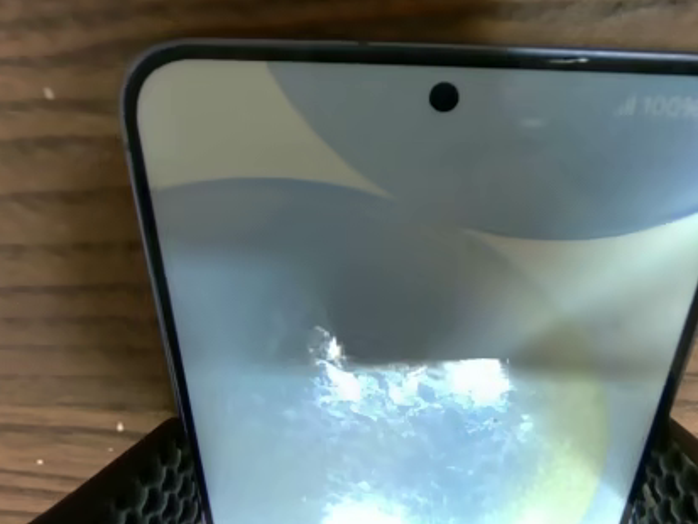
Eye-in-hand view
Out of the spot at 78,298 and the spot at 403,61, which is closer in?
Answer:
The spot at 403,61.
Tell me the distance from the camera to the spot at 392,335.
Answer:
7.5 centimeters.
Distance of the spot at 293,114 from the lens?
Answer:
6.3 centimeters.
How far from the camera would you say the spot at 460,174 is?
Answer:
6.4 centimeters.
